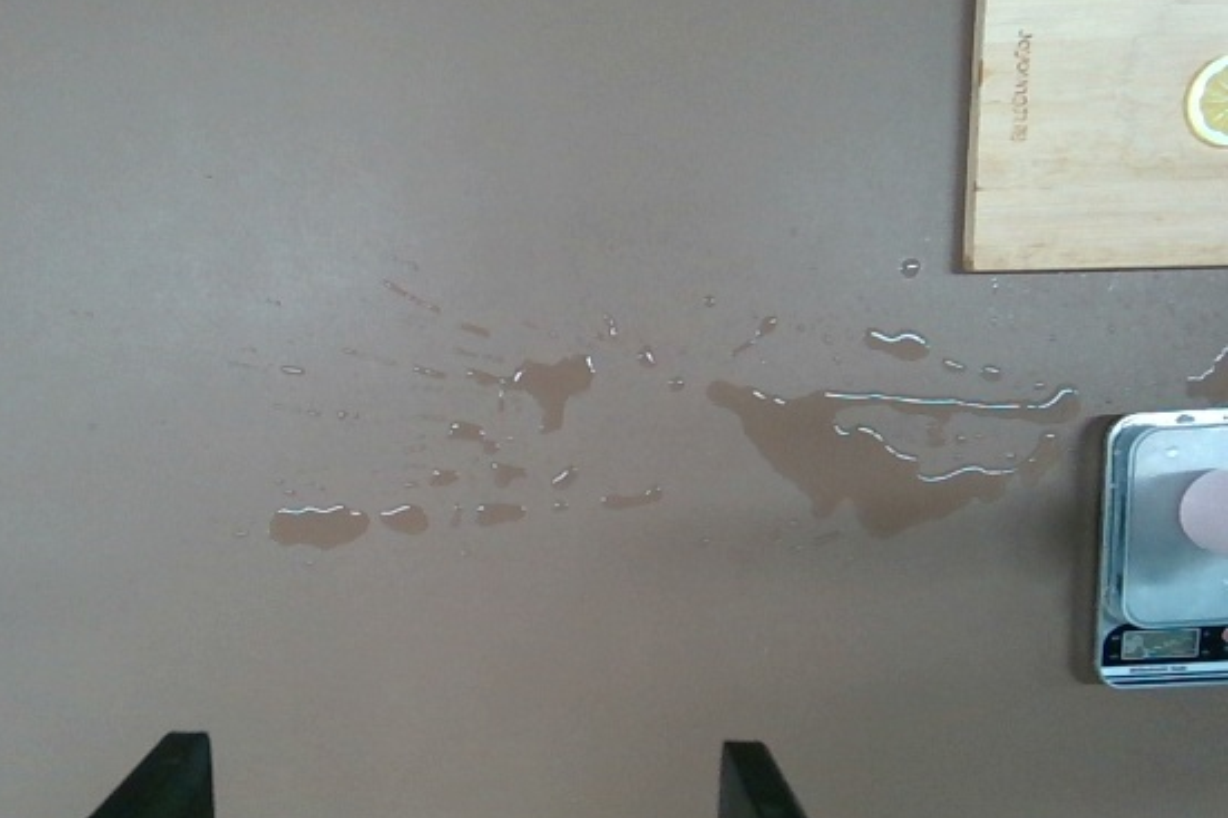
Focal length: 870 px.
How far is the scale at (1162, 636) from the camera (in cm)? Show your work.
True size ~ 20.3 cm
Edges: (1162, 413), (1162, 685)
Size in the image = 685 - 413 = 272 px
Distance from the camera = focal length * true size / size in the image = 870 * 20.3 / 272 = 64.9 cm
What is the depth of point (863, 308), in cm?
60.7
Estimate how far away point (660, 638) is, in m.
0.652
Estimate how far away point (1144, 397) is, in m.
0.615
